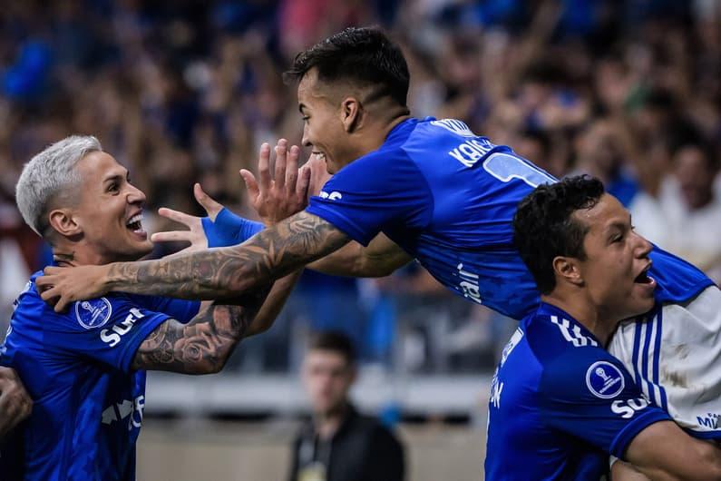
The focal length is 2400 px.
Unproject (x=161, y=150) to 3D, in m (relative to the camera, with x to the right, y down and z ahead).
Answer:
(-1.96, -0.89, 23.67)

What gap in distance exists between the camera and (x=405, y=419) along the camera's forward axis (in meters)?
16.8

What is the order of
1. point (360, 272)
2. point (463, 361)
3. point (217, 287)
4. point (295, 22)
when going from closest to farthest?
point (217, 287), point (360, 272), point (463, 361), point (295, 22)

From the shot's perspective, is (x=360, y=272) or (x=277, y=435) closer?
(x=360, y=272)

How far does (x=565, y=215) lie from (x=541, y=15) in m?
13.4

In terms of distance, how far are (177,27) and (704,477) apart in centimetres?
2133

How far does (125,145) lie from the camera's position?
81.6 feet

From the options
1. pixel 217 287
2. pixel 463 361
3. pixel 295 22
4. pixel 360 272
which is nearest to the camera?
pixel 217 287

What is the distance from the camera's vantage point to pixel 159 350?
815cm

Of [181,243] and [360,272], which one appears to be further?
[181,243]

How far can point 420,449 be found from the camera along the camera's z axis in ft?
54.7

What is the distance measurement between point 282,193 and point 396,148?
50 cm

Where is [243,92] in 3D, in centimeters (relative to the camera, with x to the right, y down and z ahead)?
(-120, -152, 2458)

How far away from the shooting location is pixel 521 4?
2172 centimetres

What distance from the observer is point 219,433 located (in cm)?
1802

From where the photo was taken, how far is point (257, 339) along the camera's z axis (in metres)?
17.8

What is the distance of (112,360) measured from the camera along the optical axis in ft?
26.8

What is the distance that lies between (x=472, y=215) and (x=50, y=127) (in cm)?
1932

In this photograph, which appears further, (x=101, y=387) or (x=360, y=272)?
(x=360, y=272)

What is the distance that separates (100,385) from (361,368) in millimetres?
8590

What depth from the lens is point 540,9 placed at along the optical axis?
21.5 metres

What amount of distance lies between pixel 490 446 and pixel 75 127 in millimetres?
19210

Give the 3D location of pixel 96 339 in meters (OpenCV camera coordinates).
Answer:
(-0.90, 0.34, 8.20)
